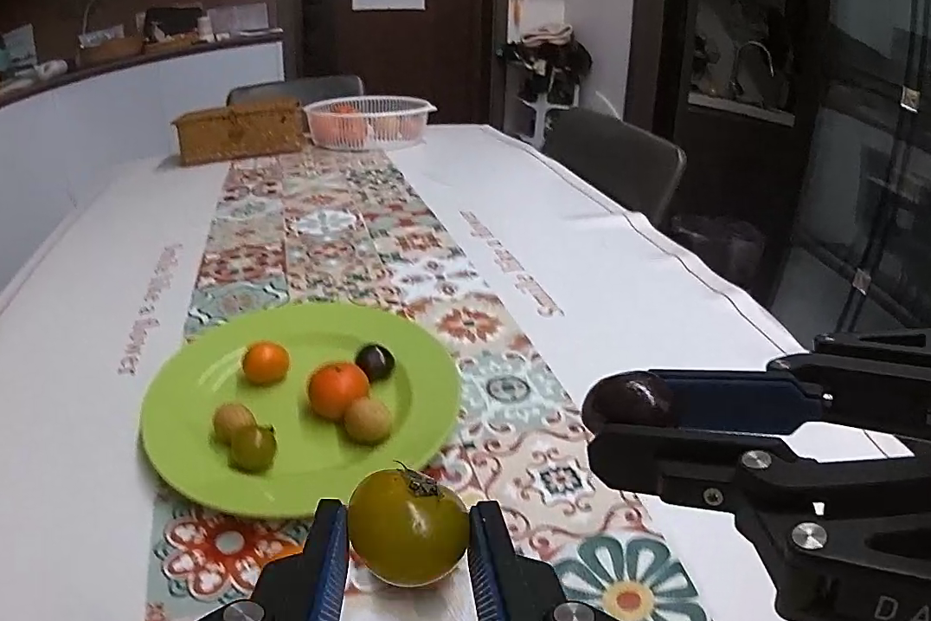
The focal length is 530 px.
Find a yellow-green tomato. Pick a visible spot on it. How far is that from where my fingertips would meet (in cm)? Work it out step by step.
Where the fingertips would meet: at (406, 519), depth ≈ 13.1 cm
Yellow-green tomato: at (406, 525), depth ≈ 11.2 cm
Ahead = object depth - fingertip depth = 11.2 - 13.1 = -1.9 cm
Right of the fingertips ≈ 0.0 cm
Down from the fingertips ≈ -0.4 cm
Distance = √(ahead² + right² + down²) = √((-1.9)² + 0.0² + (-0.4)²) = 1.9 cm
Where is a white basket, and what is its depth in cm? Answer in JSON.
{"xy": [338, 122], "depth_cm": 91.9}
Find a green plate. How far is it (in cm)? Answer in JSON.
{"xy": [315, 466], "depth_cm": 31.9}
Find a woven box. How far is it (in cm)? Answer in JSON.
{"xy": [266, 126], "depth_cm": 92.7}
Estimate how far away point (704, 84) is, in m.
1.85
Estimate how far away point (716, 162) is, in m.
1.85
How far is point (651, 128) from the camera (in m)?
1.72
